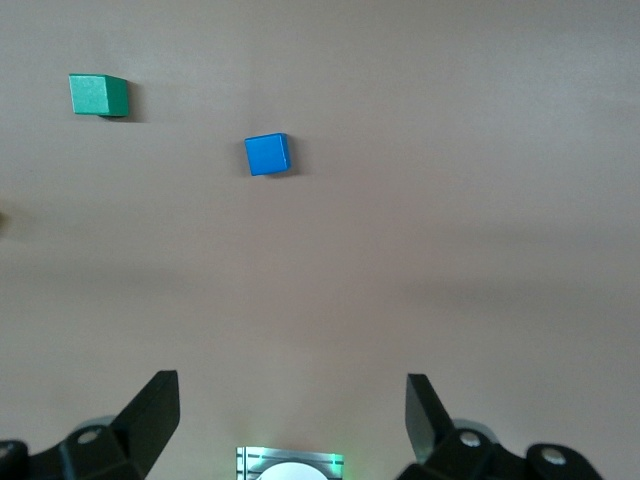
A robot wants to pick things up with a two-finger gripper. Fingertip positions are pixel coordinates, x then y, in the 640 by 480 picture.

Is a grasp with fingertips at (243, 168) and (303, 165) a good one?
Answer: Yes

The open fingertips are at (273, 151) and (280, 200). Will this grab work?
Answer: No

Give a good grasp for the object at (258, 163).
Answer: [[244, 158], [297, 148]]

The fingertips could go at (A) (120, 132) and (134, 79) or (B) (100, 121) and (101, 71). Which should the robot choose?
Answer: B

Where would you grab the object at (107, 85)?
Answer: [[84, 66], [123, 126]]

